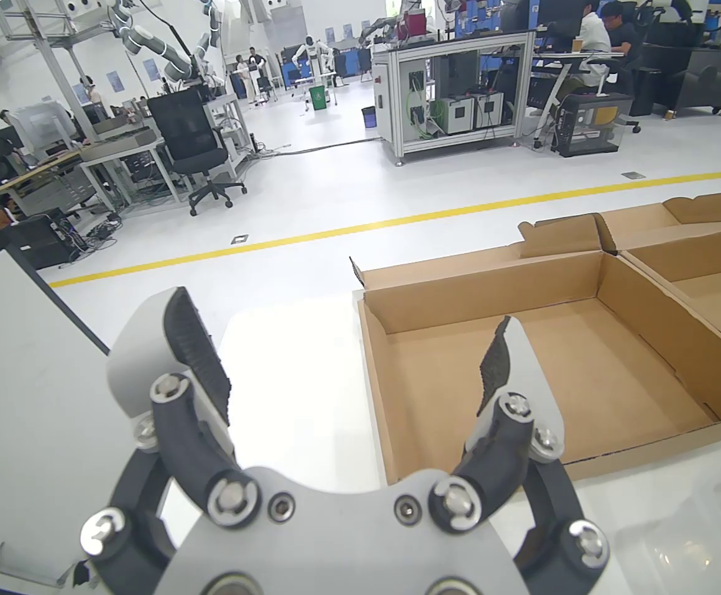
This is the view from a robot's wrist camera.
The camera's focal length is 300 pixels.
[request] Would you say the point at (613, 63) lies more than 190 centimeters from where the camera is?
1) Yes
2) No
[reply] 1
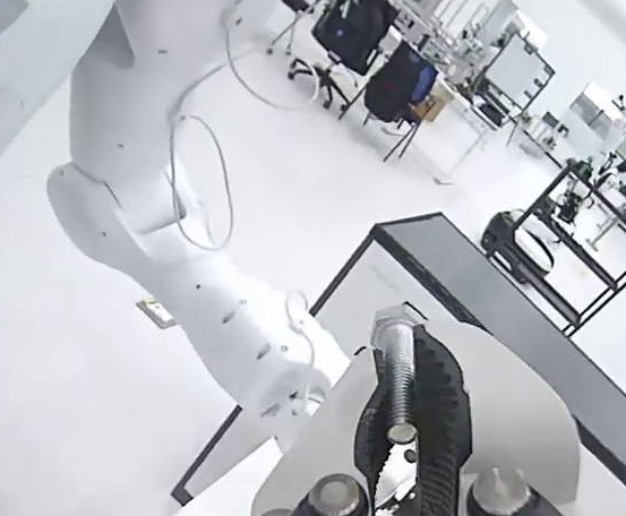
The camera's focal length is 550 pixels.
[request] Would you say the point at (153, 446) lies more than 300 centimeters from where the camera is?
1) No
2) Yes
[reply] 1
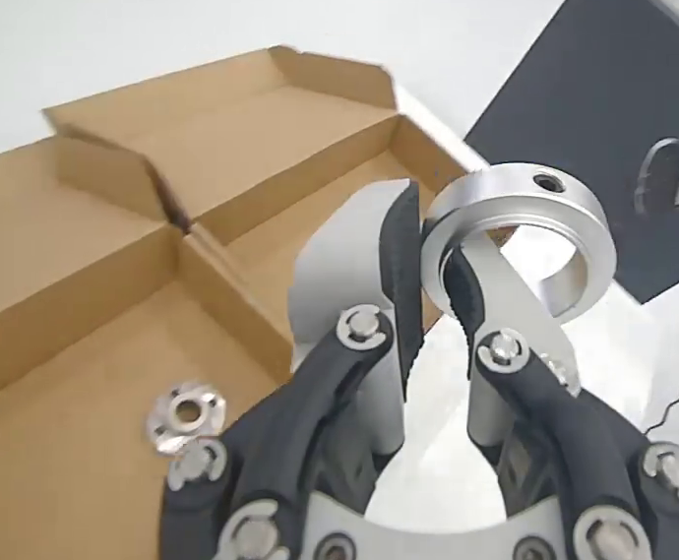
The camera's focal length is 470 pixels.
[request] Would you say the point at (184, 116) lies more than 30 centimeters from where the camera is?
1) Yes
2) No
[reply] 1
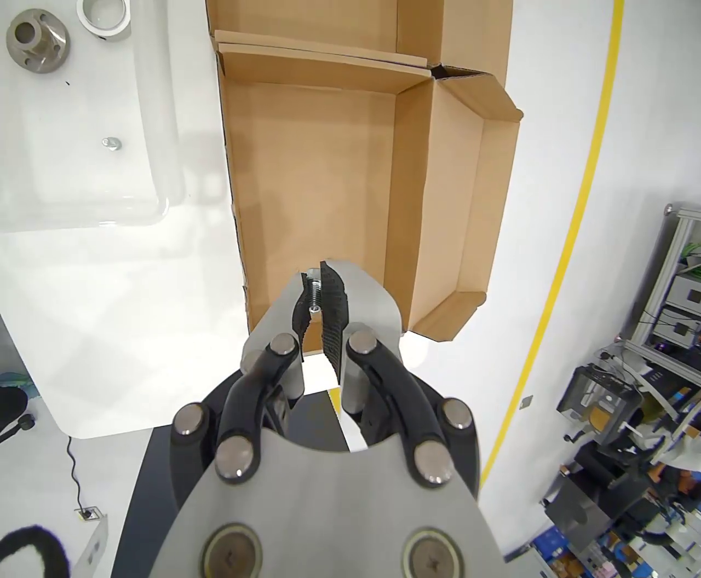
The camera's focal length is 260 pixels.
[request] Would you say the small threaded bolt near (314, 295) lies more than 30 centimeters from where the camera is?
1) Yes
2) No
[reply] 2
